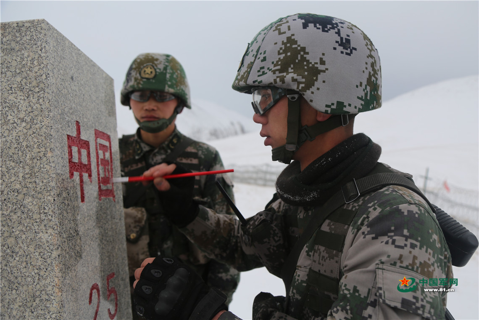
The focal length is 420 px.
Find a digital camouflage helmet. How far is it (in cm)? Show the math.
Position in the image: (314, 72)
Endpoints: (243, 58), (380, 85)
Size in the image = √((380 - 243)² + (85 - 58)²) = 140 px
Actual size ≈ 25.9 cm
Depth = focal length · actual size / size in the image = 420 · 25.9 / 140 = 77.7 cm
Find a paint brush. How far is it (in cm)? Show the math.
Position in the image: (168, 175)
Endpoints: (113, 180), (232, 171)
Size in the image = √((232 - 113)² + (180 - 171)²) = 119 px
Actual size ≈ 25.2 cm
Depth = focal length · actual size / size in the image = 420 · 25.2 / 119 = 88.9 cm
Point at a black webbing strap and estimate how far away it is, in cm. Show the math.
Position in the image: (335, 204)
Endpoints: (281, 270), (397, 174)
Size in the image = √((397 - 281)² + (270 - 174)²) = 151 px
Actual size ≈ 26.2 cm
Depth = focal length · actual size / size in the image = 420 · 26.2 / 151 = 72.9 cm
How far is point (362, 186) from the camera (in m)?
0.713
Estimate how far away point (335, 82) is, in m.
0.762
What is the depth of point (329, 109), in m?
0.753
